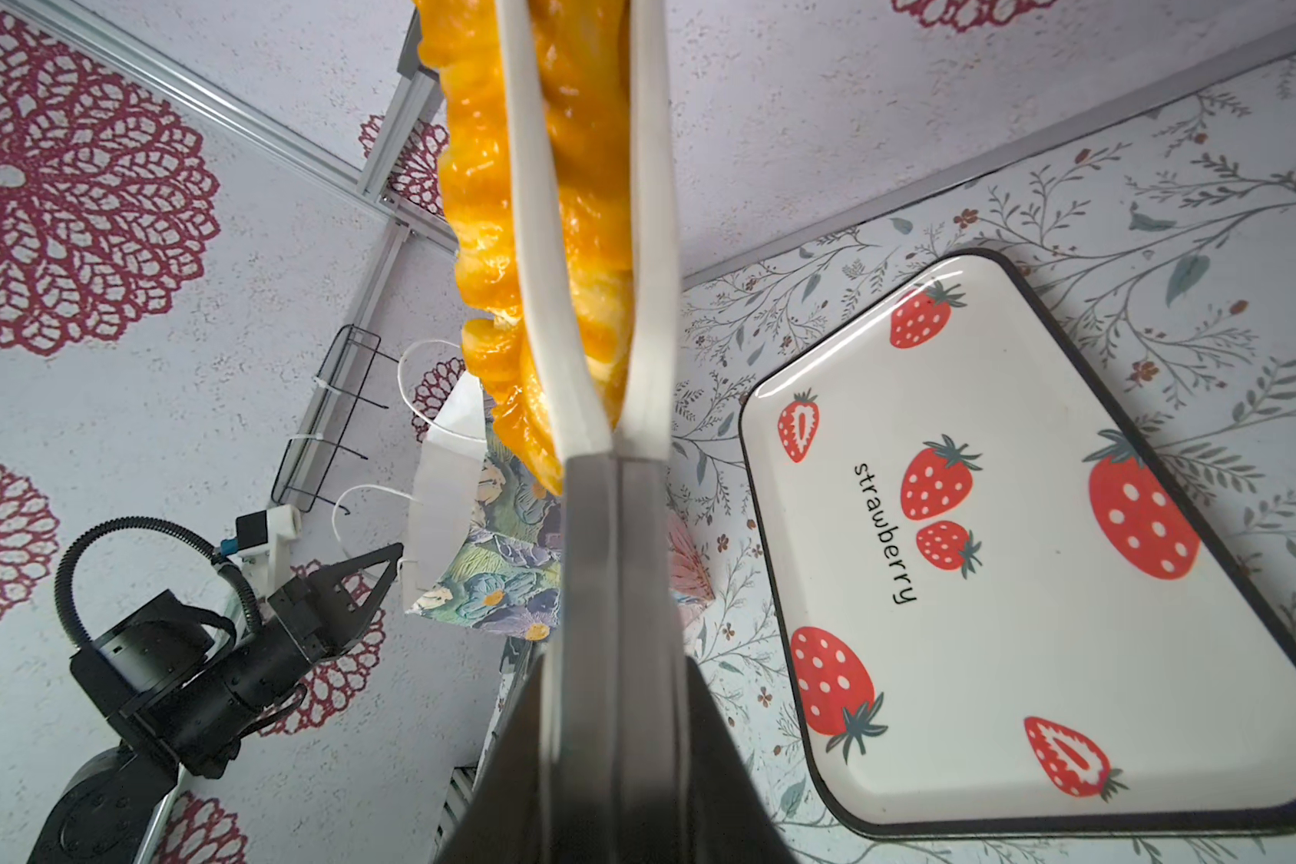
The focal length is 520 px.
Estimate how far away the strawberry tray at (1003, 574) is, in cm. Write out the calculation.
Physical size: about 28.5 cm
Opposite edges: (810, 772), (1184, 495)
Size in the image = sqrt((1184 - 810)^2 + (772 - 495)^2) = 465 px
Depth = focal length * physical size / size in the image = 520 * 28.5 / 465 = 31.9 cm
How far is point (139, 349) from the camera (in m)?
0.633
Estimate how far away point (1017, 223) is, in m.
0.408
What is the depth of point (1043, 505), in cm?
33.1
